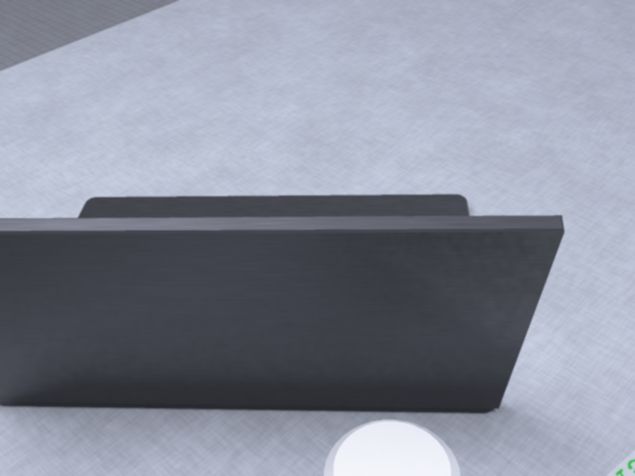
- Work out how far the laptop near column 270, row 303 is from the camera's viewpoint.
- About 36.5 cm
- Work out how far the surface at column 302, row 344 is from the camera's viewpoint.
- About 40.3 cm
- depth from camera for the surface at column 501, row 385
- About 44.0 cm
- Which is nearer in depth, the surface at column 445, row 210 or the surface at column 244, row 391?
- The surface at column 244, row 391
- Need to know the nearer one: the surface at column 522, row 319 or the surface at column 179, row 212.
- The surface at column 522, row 319
- Is the gap between the camera and the surface at column 294, row 202 smaller than 90 cm?
- Yes
